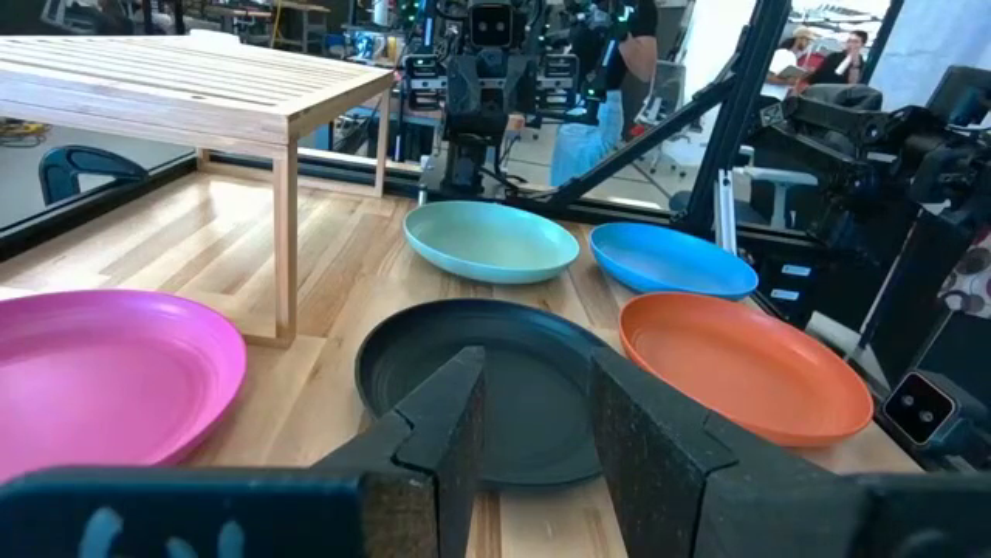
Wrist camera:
Is the matte pale pink plate at pixel (121, 358) left or right of the gripper, and by how much?
25.7 cm left.
How should I move, left or right, to get my gripper in line with the orange plate at pixel (731, 355)?
Right.
What's the camera's distance to the black plate at pixel (538, 347)?
About 41.3 cm.
Is the gripper going to be short of the orange plate at pixel (731, 355) even after moving 50 cm in the direction it points?
No.
